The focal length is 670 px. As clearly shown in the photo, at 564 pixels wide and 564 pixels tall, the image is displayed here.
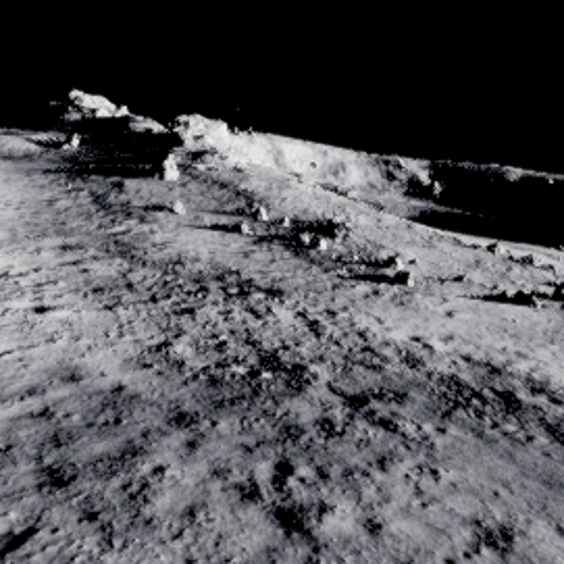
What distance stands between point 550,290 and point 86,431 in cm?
4829

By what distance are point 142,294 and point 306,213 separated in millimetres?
43281

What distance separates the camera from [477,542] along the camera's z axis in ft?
36.1

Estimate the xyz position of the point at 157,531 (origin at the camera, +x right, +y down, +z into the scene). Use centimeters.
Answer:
(-175, 325, 978)

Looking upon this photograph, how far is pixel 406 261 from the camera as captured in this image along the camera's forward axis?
57981 millimetres

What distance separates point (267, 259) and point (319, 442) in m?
34.6

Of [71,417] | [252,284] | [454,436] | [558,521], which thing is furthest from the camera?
[252,284]

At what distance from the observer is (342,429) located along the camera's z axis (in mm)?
16210

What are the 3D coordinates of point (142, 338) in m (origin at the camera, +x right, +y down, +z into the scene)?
(-4.84, 1.79, 23.22)

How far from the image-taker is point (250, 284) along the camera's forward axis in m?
37.6

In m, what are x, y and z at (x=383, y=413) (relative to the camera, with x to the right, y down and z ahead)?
(2.45, 3.11, 18.35)

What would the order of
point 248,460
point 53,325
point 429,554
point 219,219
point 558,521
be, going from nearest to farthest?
point 429,554 < point 558,521 < point 248,460 < point 53,325 < point 219,219

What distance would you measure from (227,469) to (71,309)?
15.1 meters

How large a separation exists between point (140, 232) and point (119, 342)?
33.0 m

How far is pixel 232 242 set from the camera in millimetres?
55145

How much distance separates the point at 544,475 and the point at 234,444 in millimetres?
6151

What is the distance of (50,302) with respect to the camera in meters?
26.2

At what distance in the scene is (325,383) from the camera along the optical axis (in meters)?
20.9

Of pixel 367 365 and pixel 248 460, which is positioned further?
pixel 367 365

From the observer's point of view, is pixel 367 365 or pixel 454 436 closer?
pixel 454 436

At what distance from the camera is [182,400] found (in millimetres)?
17084

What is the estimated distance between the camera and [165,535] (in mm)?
9698

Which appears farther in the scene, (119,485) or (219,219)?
(219,219)
